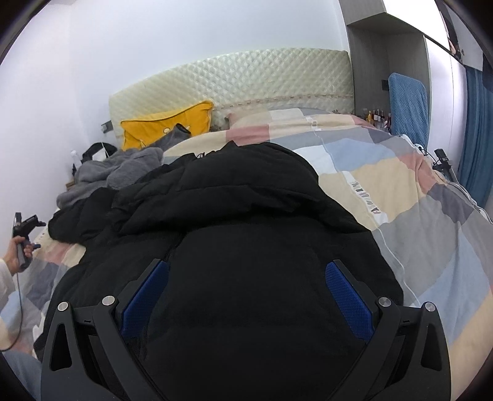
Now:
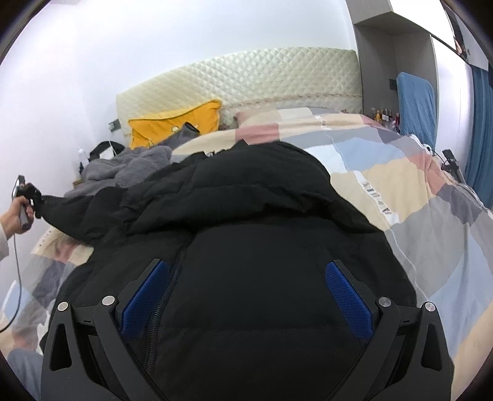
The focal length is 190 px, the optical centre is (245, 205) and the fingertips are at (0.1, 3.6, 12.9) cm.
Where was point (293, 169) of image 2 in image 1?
[280, 170]
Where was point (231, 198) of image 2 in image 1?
[218, 199]
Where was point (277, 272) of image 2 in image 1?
[261, 271]
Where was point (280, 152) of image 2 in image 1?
[268, 153]
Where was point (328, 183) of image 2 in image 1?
[316, 183]
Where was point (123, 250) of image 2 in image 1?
[115, 250]
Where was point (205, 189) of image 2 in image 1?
[194, 190]
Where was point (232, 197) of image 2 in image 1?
[219, 198]
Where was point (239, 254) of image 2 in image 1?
[225, 253]
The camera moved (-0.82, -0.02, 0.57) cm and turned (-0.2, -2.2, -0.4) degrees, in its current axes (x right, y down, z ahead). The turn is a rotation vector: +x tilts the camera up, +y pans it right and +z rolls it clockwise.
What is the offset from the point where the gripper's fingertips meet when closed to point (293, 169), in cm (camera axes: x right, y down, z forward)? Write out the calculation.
Match in image 1: (280, 170)
Lens distortion: small
With the camera's turn undone = (280, 170) rotated by (0.2, 2.2, 0.4) degrees = (288, 169)
Parallax in x = 288 - 293 = -5 px, too small to triangulate
Depth ~ 30.0 cm
Right of the camera ~ 8.0 cm
Down from the camera ~ -6.0 cm
From the fingertips = (right, down, depth) - fingertips = (8.0, -6.0, 30.0) - (0.1, 3.6, 12.9) = (7.9, -9.6, 17.1) cm
Between the fingers? no
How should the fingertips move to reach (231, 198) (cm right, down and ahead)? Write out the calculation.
Match in image 1: (218, 199)
Lens distortion: small
With the camera's turn undone = (218, 199) rotated by (0.2, 2.2, 0.4) degrees = (225, 198)
Parallax in x = 225 - 231 = -6 px, too small to triangulate
Depth ~ 27.6 cm
Right of the camera = (x - centre x) * depth / focal length = (231 - 245) * 27.6 / 190 = -2.0 cm
Down from the camera = (y - centre y) * depth / focal length = (198 - 205) * 27.6 / 190 = -1.0 cm
From the fingertips = (right, down, depth) - fingertips = (-2.0, -1.0, 27.6) - (0.1, 3.6, 12.9) = (-2.1, -4.6, 14.7) cm
Between the fingers? no
